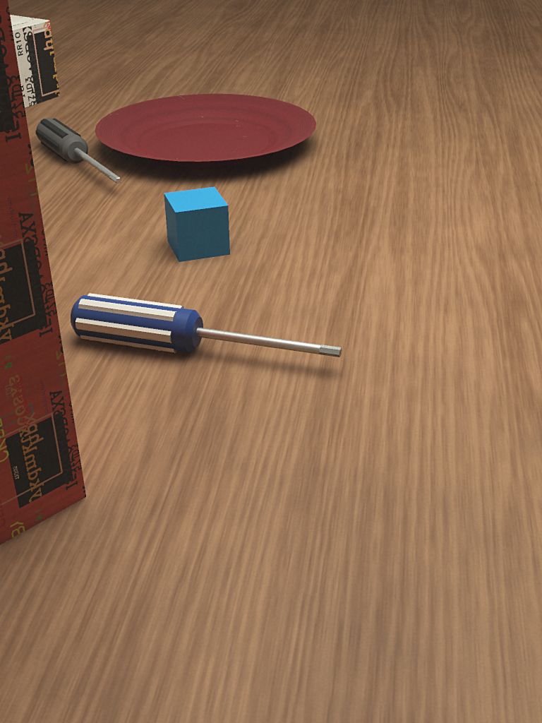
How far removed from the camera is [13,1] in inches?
49.18

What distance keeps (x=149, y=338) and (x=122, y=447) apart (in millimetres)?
74

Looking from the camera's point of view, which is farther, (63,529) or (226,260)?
(226,260)

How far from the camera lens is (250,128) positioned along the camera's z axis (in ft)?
2.418

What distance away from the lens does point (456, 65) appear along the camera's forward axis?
36.33 inches

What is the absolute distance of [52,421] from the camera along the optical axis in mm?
323

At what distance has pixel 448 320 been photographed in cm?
46.8

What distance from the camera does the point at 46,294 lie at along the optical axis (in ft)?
0.983

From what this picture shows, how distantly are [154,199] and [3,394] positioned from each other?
0.337 m

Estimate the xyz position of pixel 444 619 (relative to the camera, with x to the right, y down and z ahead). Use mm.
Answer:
(58, 87, 297)

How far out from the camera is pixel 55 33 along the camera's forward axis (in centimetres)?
107.1

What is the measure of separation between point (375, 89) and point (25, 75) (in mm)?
326

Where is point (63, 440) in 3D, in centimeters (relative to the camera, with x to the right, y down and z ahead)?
(-7.7, 3.0, 33.0)

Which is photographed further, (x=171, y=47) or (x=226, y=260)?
(x=171, y=47)

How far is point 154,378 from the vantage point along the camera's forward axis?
42.4 cm

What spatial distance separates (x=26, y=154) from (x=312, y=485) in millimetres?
168

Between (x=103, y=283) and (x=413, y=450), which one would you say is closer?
(x=413, y=450)

